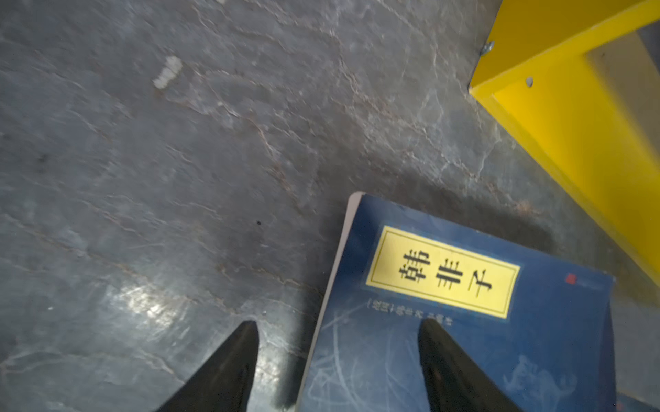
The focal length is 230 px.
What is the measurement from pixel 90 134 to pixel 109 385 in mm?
105

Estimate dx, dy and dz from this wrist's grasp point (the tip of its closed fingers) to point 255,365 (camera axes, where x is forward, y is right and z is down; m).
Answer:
(0.000, -0.031, 0.011)

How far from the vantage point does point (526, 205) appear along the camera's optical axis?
0.207 meters

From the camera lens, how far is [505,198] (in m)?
0.197

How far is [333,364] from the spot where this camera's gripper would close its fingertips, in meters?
0.031

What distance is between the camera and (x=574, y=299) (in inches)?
5.73

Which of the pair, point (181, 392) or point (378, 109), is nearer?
point (181, 392)

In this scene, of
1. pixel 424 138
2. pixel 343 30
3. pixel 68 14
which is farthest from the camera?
pixel 424 138

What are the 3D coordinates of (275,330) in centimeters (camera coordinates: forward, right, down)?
(13.0, -3.3, 6.6)

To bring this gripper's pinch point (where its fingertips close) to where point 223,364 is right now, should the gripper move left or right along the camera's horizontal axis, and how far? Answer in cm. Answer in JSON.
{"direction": "left", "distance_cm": 3.2}

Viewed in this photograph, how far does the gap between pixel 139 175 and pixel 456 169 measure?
7.77 inches

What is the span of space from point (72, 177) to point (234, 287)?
0.272 ft

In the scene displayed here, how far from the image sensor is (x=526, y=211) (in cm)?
20.7

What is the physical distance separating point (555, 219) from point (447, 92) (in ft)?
0.544

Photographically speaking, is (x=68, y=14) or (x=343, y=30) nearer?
(x=68, y=14)

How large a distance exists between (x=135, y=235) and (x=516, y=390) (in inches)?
8.57

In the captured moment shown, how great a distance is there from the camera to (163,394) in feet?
0.366

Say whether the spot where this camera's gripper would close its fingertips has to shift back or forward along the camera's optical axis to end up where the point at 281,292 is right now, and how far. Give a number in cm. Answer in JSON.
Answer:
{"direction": "forward", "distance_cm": 3.7}

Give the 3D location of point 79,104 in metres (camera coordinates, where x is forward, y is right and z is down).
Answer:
(0.100, -0.111, -0.040)

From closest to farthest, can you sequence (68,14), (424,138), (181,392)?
(181,392)
(68,14)
(424,138)

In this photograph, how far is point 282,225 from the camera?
0.131 m

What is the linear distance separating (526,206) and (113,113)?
0.961ft

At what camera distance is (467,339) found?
0.427 ft

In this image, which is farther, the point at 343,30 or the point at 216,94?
the point at 343,30

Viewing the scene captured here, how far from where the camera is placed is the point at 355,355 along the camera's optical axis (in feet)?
0.383

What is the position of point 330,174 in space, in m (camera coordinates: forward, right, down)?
(0.141, -0.002, -0.016)

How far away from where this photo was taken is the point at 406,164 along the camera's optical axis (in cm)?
16.1
